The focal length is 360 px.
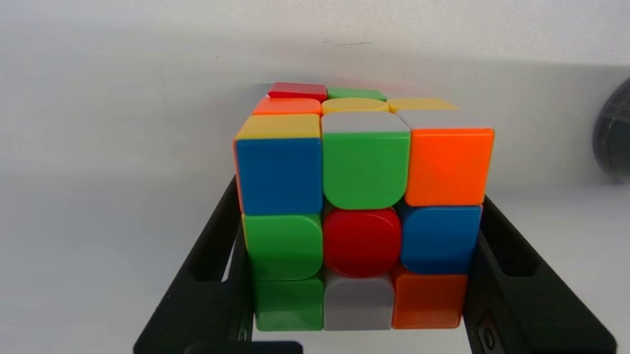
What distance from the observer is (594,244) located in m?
0.157

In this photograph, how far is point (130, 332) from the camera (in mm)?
173

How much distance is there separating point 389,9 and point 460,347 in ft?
0.527

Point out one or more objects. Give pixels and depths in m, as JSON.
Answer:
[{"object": "cube", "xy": [361, 213], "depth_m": 0.087}]

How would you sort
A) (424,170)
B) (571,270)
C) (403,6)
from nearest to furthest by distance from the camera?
(424,170)
(403,6)
(571,270)

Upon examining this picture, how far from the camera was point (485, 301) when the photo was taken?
0.279ft

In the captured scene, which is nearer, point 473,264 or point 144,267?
point 473,264

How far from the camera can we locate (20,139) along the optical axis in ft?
0.470

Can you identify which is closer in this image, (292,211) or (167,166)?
(292,211)

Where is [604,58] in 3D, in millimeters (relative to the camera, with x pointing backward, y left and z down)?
(-132, -110, -45)

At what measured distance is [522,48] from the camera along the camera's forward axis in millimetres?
131

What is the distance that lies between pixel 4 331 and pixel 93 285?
0.177 ft

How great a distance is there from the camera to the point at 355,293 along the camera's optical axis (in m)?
0.097

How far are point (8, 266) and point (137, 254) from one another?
59 millimetres

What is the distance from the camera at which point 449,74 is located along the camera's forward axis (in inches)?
5.29

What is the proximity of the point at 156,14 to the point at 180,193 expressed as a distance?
0.068m

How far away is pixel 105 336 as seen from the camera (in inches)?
6.86

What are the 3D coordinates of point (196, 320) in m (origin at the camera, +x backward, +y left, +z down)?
(-0.071, 0.023, 0.029)
